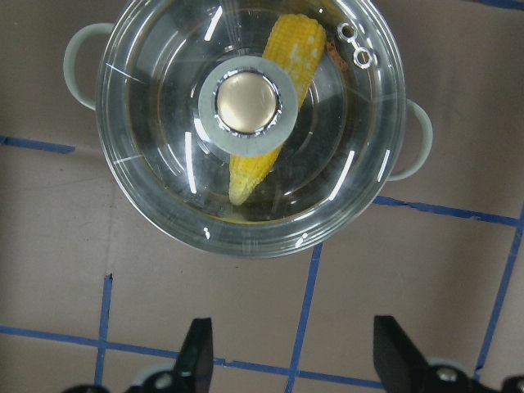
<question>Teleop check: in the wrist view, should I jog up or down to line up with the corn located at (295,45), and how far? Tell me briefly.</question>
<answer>Around 6.8 inches up, I think.</answer>
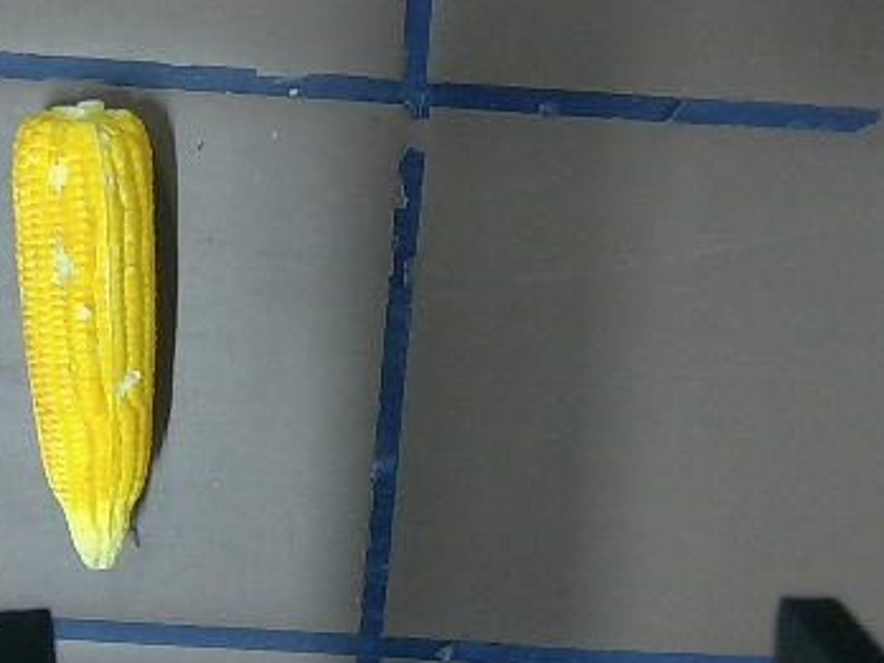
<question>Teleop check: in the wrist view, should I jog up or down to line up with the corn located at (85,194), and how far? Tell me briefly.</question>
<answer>Around 1.4 inches up, I think.</answer>
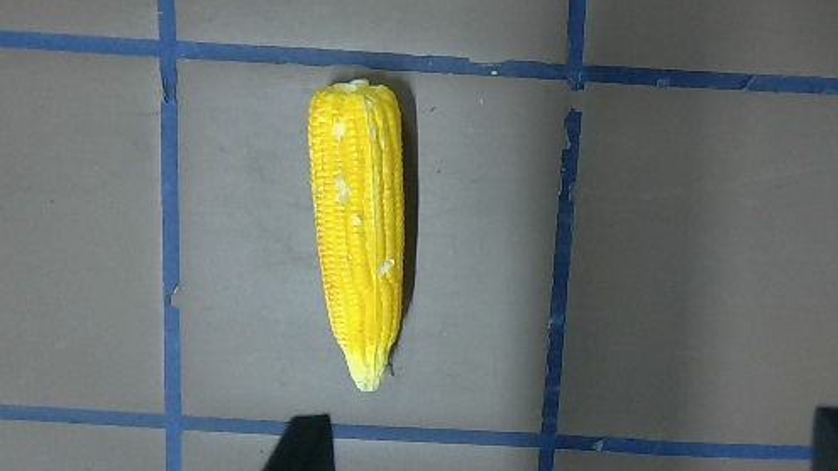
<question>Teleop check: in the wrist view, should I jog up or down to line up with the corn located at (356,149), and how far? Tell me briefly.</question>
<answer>Around 1.1 inches up, I think.</answer>
